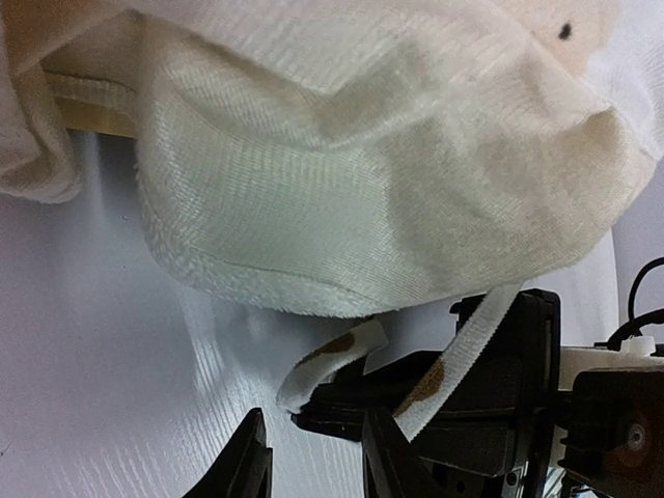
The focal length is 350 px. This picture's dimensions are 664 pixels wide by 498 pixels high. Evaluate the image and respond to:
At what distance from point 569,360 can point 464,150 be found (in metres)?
0.113

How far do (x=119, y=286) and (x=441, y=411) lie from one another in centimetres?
13.1

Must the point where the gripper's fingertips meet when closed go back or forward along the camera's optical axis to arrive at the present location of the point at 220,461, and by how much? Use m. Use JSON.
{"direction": "back", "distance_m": 0.028}

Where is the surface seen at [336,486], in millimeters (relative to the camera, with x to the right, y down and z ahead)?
(8, 132, 161)

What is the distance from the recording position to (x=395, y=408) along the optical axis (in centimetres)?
10.7

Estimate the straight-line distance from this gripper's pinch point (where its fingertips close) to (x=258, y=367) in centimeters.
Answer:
6.4

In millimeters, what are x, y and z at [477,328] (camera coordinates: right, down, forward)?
(50, 27, 103)

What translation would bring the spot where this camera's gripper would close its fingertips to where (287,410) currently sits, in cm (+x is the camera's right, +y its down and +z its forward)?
(-1.2, 0.7, 2.4)

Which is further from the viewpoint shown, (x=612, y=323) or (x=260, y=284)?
(x=612, y=323)

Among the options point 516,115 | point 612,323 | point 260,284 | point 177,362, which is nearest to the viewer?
point 516,115

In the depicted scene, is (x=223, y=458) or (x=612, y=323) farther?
(x=612, y=323)

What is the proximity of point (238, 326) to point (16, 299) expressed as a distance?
9.7 cm

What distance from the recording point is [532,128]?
0.062 meters

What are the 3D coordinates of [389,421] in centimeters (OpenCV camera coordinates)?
(1.7, 4.6, 8.1)

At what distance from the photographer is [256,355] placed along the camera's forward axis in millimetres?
151

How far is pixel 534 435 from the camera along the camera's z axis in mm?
108

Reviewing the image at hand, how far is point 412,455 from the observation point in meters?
0.067

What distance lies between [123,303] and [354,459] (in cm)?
14.2

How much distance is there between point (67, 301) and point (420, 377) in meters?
0.138

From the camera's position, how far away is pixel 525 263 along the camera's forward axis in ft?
0.250

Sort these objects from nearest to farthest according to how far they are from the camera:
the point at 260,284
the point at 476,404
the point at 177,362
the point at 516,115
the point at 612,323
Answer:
1. the point at 516,115
2. the point at 260,284
3. the point at 476,404
4. the point at 177,362
5. the point at 612,323

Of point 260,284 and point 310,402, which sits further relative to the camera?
point 310,402

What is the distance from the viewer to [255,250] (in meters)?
0.077

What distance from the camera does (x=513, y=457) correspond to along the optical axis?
10.1 centimetres

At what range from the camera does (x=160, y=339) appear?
13.0 centimetres

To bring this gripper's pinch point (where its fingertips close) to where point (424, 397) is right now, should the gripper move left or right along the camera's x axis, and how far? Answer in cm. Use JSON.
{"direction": "right", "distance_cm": 3.3}

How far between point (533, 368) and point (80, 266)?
0.179 metres
